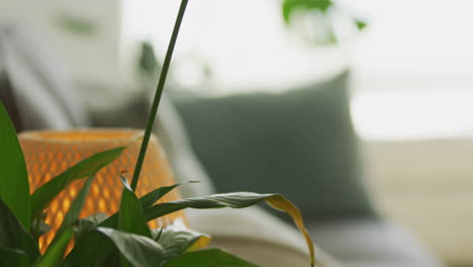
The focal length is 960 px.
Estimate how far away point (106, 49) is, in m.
2.85
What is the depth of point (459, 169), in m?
2.98
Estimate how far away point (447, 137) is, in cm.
298.7
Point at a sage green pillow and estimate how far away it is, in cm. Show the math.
Position in the image: (283, 146)
Endpoints: (180, 113), (360, 170)
Size in the image = sqrt((360 - 180)**2 + (170 - 113)**2) = 189 px
Real size ~ 43.0 cm
Distance from the camera = focal length * real size / size in the image = 960 * 43.0 / 189 = 218.4 cm
